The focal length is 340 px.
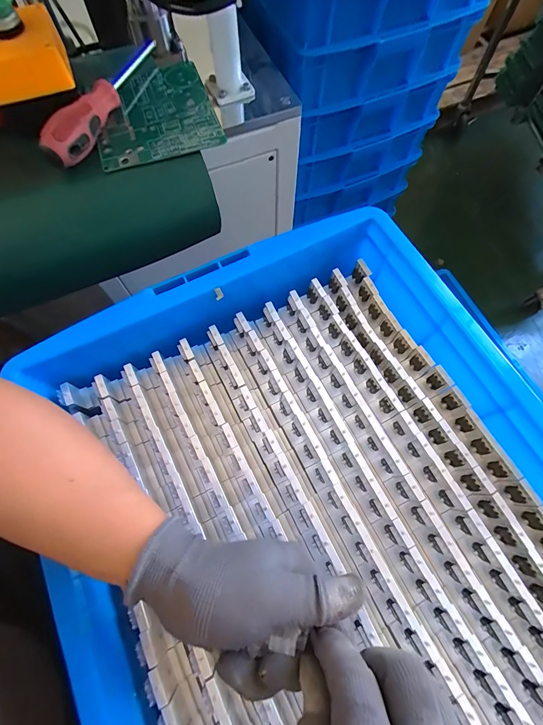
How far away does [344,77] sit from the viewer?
692mm

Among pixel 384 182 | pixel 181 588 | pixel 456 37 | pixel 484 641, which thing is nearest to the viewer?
pixel 181 588

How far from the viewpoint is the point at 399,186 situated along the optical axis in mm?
1051

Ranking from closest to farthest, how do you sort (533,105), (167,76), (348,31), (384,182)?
(167,76), (348,31), (384,182), (533,105)

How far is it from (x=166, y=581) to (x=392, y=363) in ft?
0.904

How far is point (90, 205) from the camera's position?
1.097 feet

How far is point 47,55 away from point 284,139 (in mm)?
349

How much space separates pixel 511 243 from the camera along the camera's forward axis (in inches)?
58.91

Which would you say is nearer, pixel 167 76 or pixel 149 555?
pixel 149 555

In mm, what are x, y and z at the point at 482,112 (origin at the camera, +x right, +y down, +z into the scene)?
(1004, -1185, 1599)

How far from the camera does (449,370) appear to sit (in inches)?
14.20

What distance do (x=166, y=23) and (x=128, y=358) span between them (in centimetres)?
55.5

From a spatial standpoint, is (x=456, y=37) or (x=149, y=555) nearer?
(x=149, y=555)

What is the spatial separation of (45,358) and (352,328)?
12.48 inches

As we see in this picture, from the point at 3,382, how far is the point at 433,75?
1.016 meters

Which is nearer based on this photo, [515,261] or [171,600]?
[171,600]

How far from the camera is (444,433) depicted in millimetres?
329

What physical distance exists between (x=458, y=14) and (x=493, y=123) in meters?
1.001

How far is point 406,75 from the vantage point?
731 millimetres

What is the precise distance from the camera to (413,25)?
651 millimetres

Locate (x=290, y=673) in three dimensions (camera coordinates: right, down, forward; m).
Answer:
(0.011, 0.181, 0.195)

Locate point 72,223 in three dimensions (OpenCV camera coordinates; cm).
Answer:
(-20.0, -14.0, 33.9)

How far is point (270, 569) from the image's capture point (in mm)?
206
